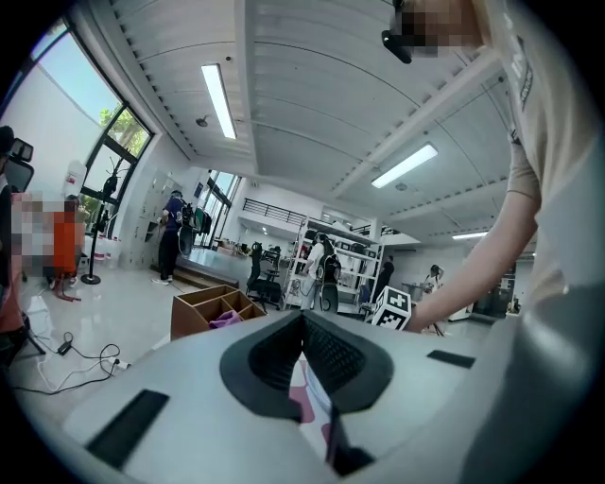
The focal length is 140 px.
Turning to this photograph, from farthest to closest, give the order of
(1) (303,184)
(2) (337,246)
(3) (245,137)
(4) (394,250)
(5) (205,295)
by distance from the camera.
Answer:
(4) (394,250), (1) (303,184), (2) (337,246), (3) (245,137), (5) (205,295)

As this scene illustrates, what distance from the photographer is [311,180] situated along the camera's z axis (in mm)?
3237

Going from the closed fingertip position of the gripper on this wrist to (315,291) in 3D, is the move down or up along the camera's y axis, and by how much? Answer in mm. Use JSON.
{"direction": "down", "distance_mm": 638}

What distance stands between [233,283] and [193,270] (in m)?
0.88

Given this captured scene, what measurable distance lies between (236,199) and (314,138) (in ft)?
13.98

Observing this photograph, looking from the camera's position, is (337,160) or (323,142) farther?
(337,160)

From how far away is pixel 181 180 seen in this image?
2.79 meters

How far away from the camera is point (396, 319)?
0.25m

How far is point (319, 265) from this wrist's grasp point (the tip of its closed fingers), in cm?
176.7

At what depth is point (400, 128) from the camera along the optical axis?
4.283 ft

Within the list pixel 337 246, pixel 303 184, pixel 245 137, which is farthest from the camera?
pixel 303 184

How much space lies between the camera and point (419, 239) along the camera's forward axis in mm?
3885

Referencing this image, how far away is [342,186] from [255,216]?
3529 mm

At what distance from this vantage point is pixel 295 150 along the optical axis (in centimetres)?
237.2

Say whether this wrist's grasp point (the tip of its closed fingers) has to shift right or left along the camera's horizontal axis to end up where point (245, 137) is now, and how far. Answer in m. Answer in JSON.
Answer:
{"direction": "left", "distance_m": 1.052}

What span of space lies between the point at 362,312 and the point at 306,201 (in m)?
4.34

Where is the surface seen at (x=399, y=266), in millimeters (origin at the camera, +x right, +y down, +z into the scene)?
(3690, 954, 4741)

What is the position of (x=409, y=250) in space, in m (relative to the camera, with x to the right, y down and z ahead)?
(4.088, 0.346, 4.645)

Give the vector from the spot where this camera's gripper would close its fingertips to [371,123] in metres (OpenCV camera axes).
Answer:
(0.903, -1.580, 1.318)

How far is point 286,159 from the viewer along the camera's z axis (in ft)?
8.76

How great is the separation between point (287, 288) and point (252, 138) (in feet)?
8.79

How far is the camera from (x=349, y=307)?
3.14 metres

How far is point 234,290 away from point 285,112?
227.8 centimetres

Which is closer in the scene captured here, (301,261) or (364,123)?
(364,123)

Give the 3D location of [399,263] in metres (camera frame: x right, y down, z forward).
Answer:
(3.709, 0.851, 4.774)

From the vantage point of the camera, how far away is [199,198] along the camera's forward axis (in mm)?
3808
